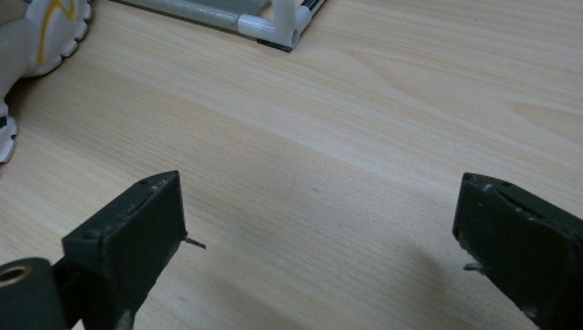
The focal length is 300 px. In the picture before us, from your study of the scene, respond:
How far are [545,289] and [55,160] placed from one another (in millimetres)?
184

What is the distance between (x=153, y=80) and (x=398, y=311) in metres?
0.162

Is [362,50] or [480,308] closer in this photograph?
[480,308]

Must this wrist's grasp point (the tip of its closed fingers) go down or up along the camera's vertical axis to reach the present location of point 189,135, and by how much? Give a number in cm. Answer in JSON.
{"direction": "up", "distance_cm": 2.3}

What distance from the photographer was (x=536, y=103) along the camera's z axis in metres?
0.144

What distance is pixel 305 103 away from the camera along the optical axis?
15.1 centimetres

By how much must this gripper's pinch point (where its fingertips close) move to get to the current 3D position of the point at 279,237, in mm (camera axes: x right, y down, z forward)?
(-13, 19, 3)

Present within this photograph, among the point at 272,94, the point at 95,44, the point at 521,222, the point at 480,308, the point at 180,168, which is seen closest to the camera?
the point at 521,222

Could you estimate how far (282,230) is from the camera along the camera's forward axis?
0.382 feet

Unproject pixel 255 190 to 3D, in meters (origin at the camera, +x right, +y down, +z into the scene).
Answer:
(-0.015, 0.010, 0.126)

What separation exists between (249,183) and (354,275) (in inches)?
2.19

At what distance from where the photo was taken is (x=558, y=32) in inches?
6.74

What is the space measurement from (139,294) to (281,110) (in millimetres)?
104

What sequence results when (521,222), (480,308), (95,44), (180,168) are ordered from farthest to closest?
1. (95,44)
2. (180,168)
3. (480,308)
4. (521,222)

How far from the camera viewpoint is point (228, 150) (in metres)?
0.138

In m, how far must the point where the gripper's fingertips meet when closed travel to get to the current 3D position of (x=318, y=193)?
0.013

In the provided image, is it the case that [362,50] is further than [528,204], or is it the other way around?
[362,50]

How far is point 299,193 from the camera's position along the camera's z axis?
0.125m

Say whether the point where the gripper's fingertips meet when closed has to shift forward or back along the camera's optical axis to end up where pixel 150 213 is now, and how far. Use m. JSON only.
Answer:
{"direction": "back", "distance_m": 0.041}

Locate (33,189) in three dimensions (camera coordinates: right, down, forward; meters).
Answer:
(-0.114, 0.010, 0.132)

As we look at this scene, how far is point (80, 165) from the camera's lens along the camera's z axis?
137 mm

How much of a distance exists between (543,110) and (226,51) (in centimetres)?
16.8

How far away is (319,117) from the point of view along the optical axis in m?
0.145

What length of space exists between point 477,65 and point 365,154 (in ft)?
0.290

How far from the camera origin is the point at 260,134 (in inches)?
5.59

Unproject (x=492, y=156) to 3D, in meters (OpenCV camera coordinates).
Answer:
(0.089, -0.004, 0.130)

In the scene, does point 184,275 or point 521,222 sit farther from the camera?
point 184,275
